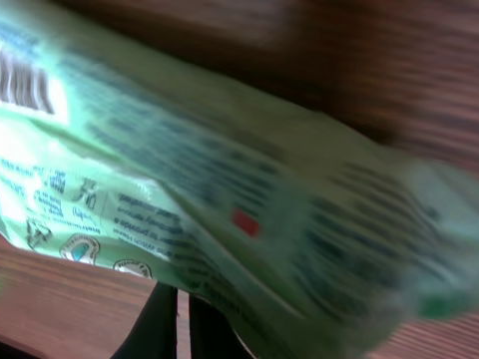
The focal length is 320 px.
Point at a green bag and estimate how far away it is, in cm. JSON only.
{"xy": [173, 179], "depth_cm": 7.5}
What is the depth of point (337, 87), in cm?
6.9
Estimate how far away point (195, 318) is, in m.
0.069
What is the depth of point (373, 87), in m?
0.066
